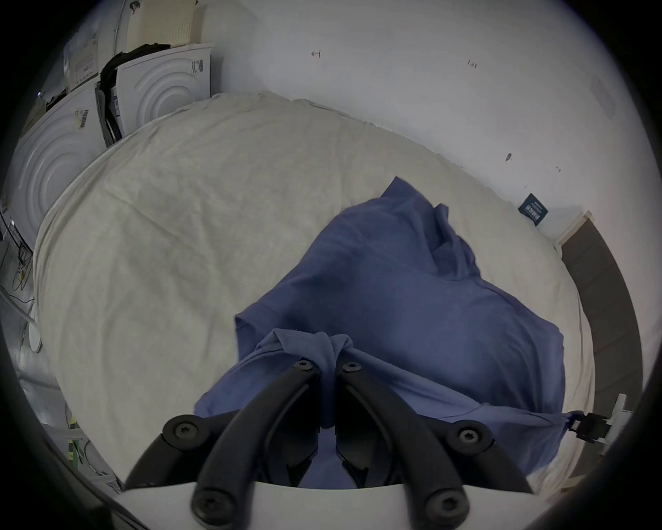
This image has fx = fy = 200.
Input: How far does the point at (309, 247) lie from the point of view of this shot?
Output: 8.2 in.
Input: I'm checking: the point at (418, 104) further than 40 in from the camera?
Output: No.
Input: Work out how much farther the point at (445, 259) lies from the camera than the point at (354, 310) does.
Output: 1.9 in.
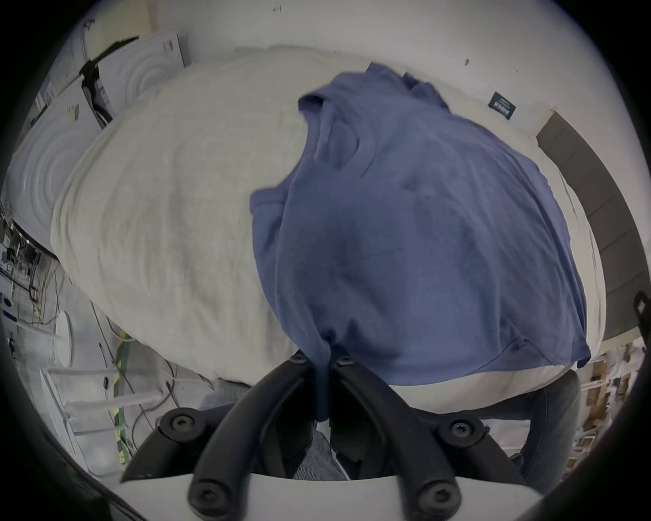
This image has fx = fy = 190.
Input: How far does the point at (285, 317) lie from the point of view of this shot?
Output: 4.6 in.
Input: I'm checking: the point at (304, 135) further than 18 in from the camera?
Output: No.
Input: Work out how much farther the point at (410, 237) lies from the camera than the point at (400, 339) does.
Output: 0.8 in.
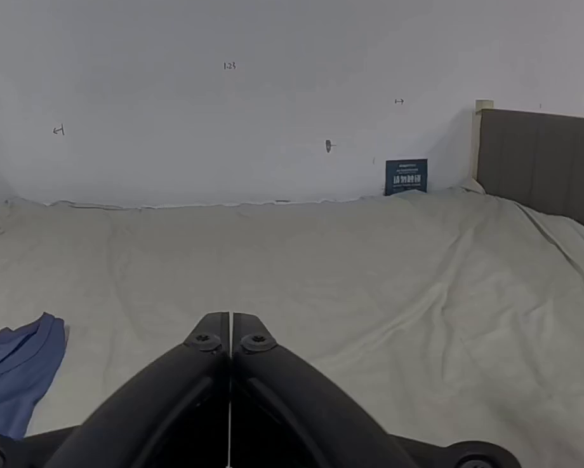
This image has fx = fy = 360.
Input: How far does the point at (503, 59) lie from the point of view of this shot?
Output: 47.8 in.
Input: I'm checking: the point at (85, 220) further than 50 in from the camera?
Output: No.
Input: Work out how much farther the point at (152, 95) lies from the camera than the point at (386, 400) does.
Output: 26.0 in.
